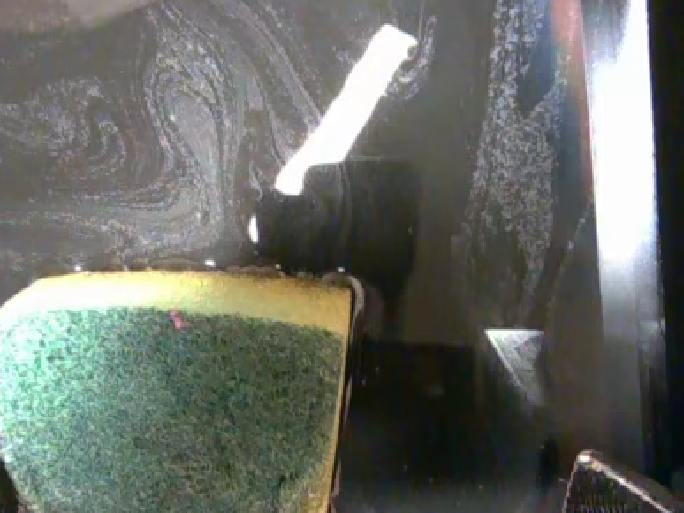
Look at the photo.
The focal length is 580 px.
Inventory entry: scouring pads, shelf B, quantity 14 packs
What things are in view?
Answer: A sponge, a dark wet surface, part of a gripper
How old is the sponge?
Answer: I can't tell the sponge's age from the photo.
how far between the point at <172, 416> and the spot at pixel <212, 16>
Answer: 7.1 centimetres.
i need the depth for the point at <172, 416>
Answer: 8.0 centimetres.
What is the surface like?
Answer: It is a dark, shiny surface with swirls of wet, soapy-looking residue.
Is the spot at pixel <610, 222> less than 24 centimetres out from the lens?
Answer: Yep.
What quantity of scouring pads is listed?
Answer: 14 packs
